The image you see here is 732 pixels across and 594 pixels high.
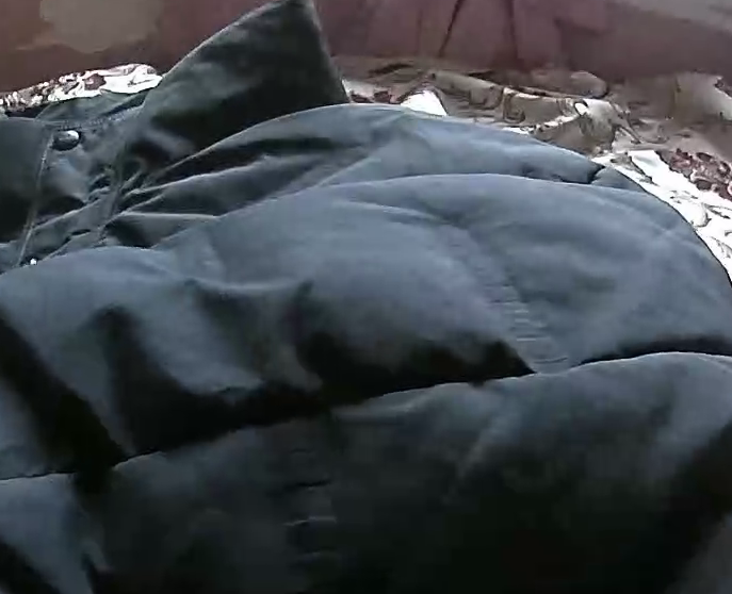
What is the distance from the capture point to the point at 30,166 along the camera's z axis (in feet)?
1.089

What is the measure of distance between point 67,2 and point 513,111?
0.791 m

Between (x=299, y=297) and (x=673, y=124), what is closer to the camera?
(x=299, y=297)

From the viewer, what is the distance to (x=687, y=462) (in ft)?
0.402

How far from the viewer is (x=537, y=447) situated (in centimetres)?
12.7

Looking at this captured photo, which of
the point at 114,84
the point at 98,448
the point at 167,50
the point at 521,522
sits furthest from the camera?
the point at 167,50

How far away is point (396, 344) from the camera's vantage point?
14.6 centimetres

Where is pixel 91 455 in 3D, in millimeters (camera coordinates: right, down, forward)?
(-68, 36, 149)

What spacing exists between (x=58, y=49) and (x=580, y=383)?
117.1cm

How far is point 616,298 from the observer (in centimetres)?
15.7

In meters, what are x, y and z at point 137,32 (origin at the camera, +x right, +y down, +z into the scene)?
(-0.374, -0.477, 1.016)

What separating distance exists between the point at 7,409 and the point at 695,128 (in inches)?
36.23

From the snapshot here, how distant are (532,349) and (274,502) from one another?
0.067m

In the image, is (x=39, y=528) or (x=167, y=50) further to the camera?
(x=167, y=50)

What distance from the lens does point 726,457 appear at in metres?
0.124

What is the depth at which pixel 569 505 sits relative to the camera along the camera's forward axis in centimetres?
12.2

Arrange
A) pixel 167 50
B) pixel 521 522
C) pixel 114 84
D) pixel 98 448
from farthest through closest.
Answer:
1. pixel 167 50
2. pixel 114 84
3. pixel 98 448
4. pixel 521 522

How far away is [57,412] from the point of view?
0.153 m

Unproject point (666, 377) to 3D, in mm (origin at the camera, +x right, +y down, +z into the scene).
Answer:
(67, 15, 135)

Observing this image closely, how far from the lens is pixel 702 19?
0.981 m

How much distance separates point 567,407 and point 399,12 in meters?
0.964

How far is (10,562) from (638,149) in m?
0.799

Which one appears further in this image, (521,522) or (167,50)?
(167,50)
